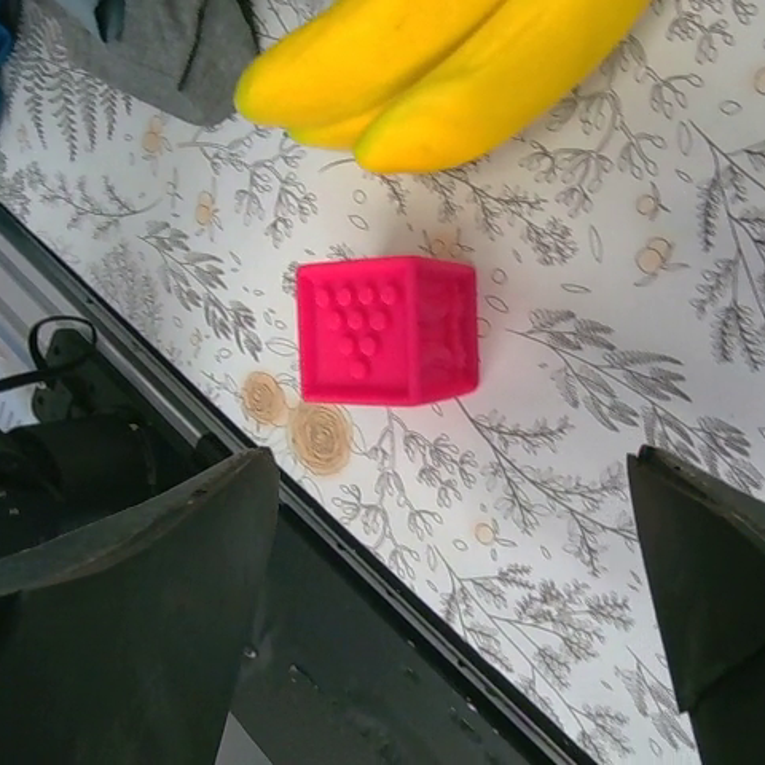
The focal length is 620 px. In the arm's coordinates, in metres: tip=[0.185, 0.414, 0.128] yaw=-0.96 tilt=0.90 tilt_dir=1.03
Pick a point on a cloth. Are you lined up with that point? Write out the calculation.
Cloth: pixel (179, 56)
Going straight down, the gripper lands at: (583, 415)
Offset right in the picture: about -0.198 m
Offset up in the picture: about 0.169 m
Picture right, in the arm's axes = (cos(yaw), sin(yaw)) = (cos(-0.96), sin(-0.96)) = (0.574, -0.819)
Picture up, in the arm's axes = (-sin(yaw), cos(yaw)) = (0.819, 0.574)
Move = offset right * picture right + offset up * picture up = -0.198 * (0.574, -0.819) + 0.169 * (0.819, 0.574) = (0.025, 0.259) m
Goal = tip + move = (0.185, 0.414) + (0.025, 0.259) = (0.210, 0.673) m
Length of the move = sqrt(0.025^2 + 0.259^2) = 0.260 m
Lined up (within 0.02 m)? 0.260 >= 0.02, so no
